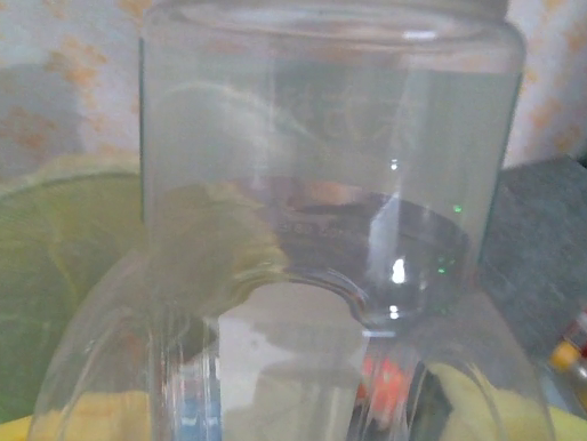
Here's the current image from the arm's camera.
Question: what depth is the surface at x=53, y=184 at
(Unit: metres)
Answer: The surface at x=53, y=184 sits about 0.320 metres away.

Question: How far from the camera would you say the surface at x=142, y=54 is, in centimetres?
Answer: 45.4 centimetres from the camera.

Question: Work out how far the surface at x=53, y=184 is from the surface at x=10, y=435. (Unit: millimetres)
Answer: approx 293 millimetres

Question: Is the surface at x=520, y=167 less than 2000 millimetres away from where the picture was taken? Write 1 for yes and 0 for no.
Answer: 1

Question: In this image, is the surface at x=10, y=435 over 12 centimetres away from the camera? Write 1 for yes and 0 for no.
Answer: 0

